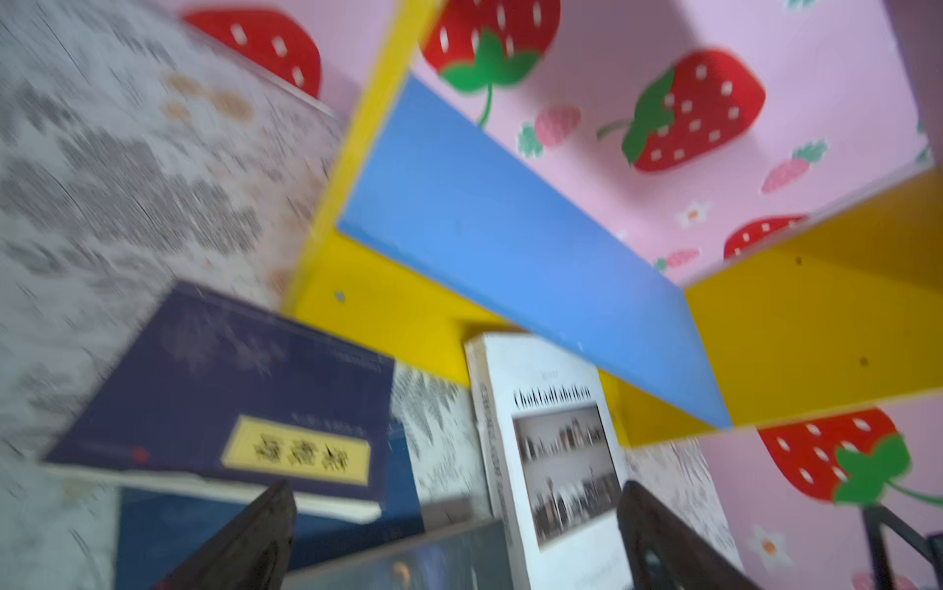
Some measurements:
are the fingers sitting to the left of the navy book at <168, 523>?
No
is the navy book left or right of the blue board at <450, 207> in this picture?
Left
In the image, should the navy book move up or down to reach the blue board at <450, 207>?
Up
